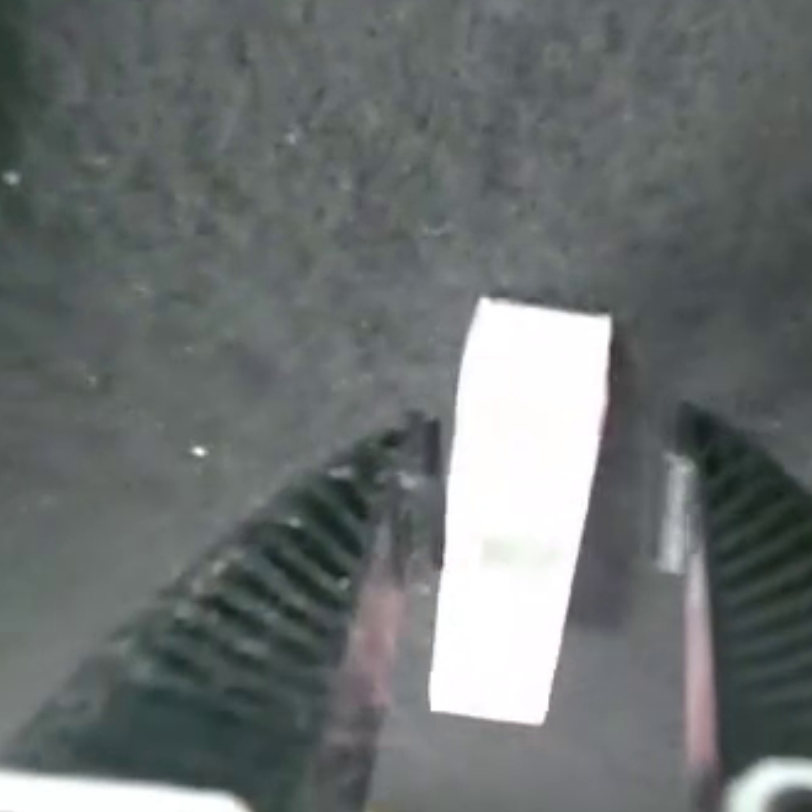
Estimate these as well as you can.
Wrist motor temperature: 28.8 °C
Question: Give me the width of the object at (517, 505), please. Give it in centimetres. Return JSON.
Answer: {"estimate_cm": 1.6}

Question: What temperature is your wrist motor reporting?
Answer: 28.8 °C

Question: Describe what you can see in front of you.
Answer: A white, block-shaped object lies on a dark grey, speckled surface, between two dark ribbed gripper fingers. It has a faint greenish mark on it, and a few small light specks are scattered on the surface. The image is somewhat blurry.

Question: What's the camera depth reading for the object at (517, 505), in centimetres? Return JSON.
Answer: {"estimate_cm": 12.2}

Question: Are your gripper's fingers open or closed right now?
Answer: Open

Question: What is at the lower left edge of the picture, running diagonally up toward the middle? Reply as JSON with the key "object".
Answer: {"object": "dark ribbed gripper finger"}

